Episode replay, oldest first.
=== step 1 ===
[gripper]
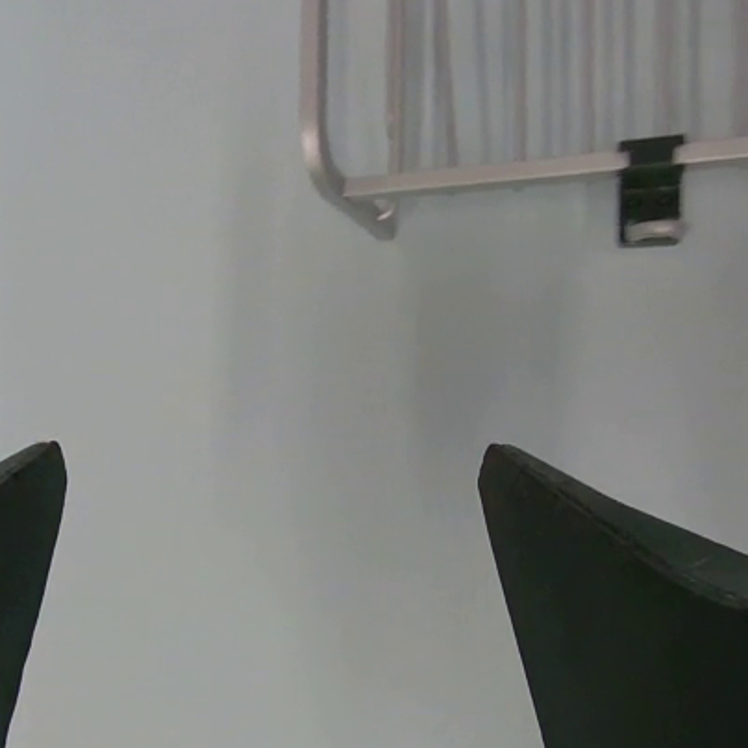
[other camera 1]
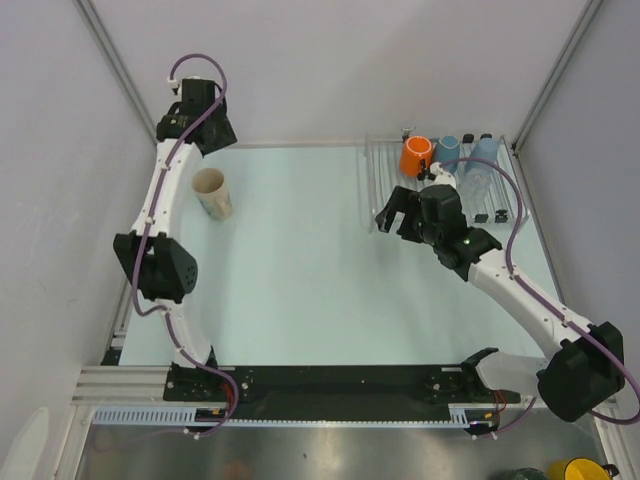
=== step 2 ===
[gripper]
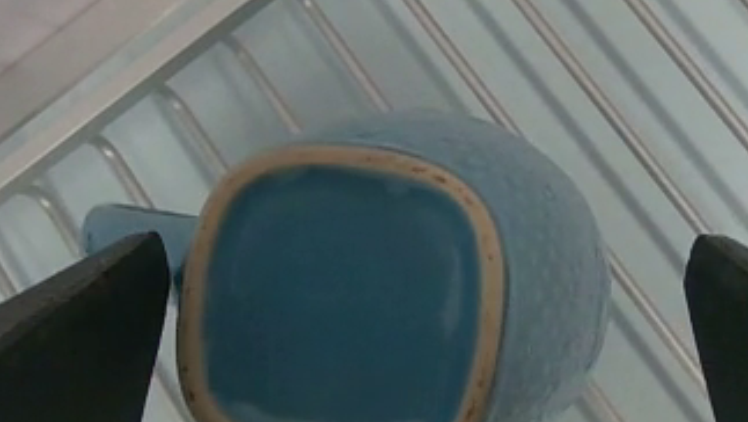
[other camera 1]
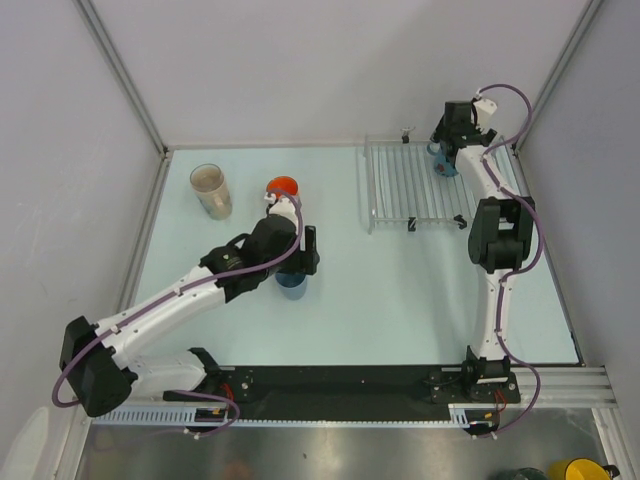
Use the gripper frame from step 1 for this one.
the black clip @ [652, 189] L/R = right
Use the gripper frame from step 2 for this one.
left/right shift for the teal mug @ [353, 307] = left 1.1 centimeters
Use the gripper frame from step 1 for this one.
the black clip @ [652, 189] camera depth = 23.3 centimeters
